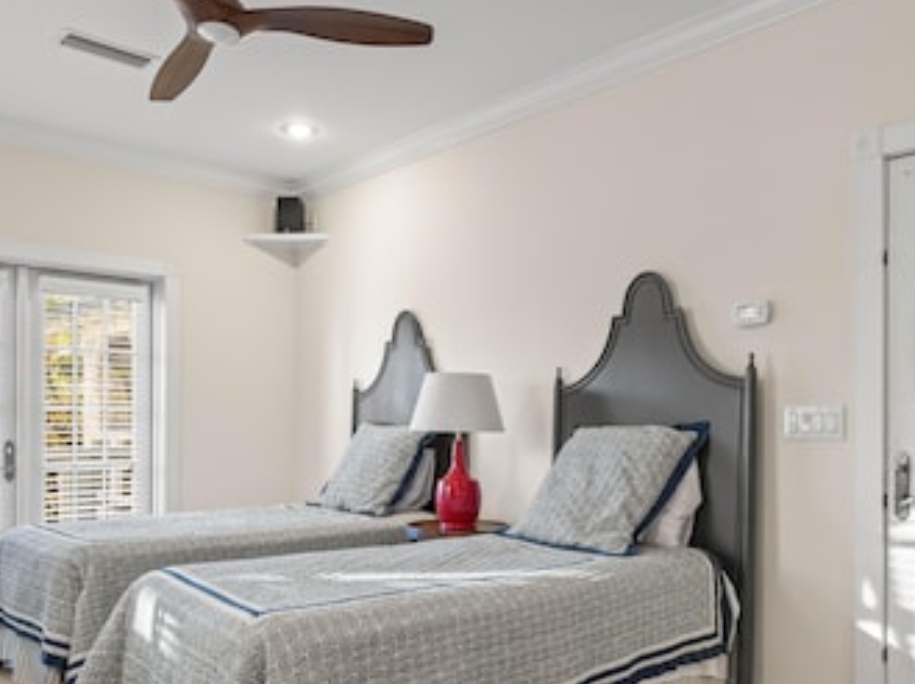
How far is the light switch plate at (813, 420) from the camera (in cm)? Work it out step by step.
Endpoints: (783, 422), (845, 422)
True size ≈ 21.8 cm
Size in pixels = 845 - 783 = 62 px
Focal length ≈ 870 px
Distance = focal length × true size / size in pixels = 870 × 21.8 / 62 = 305.9 cm
